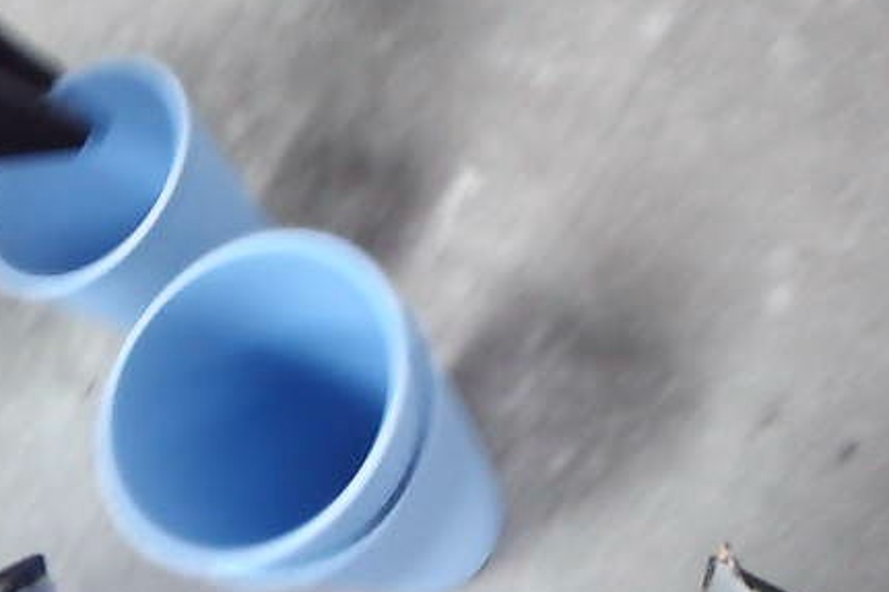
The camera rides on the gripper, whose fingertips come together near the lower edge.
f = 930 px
hmm, the blue cup seen at (91, 227)... left of my hand or right?
Left.
Quick check: fingertips to the blue cup seen at (91, 227), along the approach axis, how far? Report lengths in meters.
About 0.237 m.
